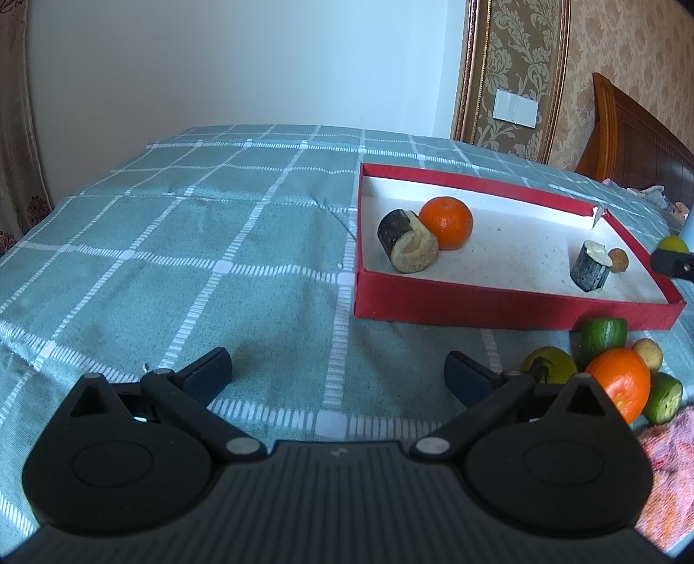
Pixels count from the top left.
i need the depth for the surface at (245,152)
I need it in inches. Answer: 17.3 in.
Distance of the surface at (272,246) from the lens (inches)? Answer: 9.4 in.
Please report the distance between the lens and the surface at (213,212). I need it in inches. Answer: 11.0 in.
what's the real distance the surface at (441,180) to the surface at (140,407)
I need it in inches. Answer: 12.5 in.
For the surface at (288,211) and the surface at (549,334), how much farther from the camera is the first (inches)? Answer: 4.4 in.
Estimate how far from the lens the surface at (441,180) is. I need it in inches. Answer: 12.3 in.
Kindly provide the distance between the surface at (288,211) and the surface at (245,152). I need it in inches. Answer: 8.4 in.
